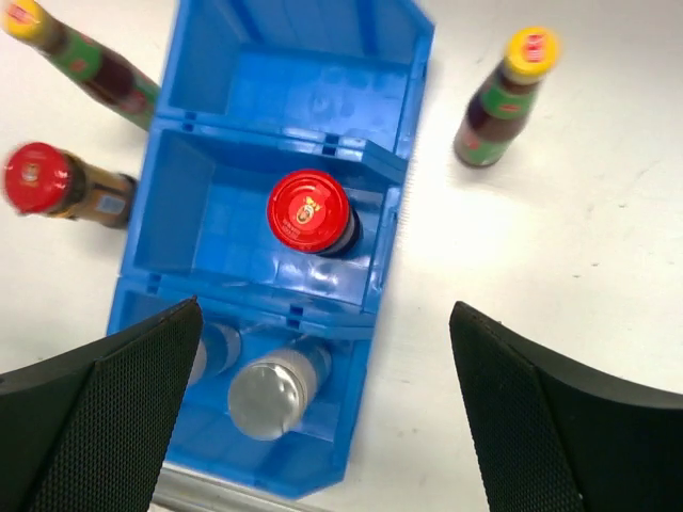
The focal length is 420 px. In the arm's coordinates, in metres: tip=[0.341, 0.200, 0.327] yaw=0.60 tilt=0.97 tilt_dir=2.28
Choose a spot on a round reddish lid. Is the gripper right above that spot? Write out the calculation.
Round reddish lid: at (310, 208)
Going straight down, the gripper lands at: (375, 299)
Error right in the picture ≈ -0.047 m
Error up in the picture ≈ 0.073 m
Picture right, in the arm's axes = (cos(yaw), sin(yaw)) = (cos(0.60), sin(0.60)) = (0.825, 0.565)
Picture up, in the arm's axes = (-sin(yaw), cos(yaw)) = (-0.565, 0.825)
Move = error right × picture right + error up × picture up = -0.047 × (0.825, 0.565) + 0.073 × (-0.565, 0.825) = (-0.080, 0.034) m
New position = tip + move = (0.341, 0.200) + (-0.080, 0.034) = (0.261, 0.234) m
Length of the move = √((-0.080)² + 0.034²) = 0.087 m
Lined up (within 0.02 m)? 0.087 ≥ 0.02, so no
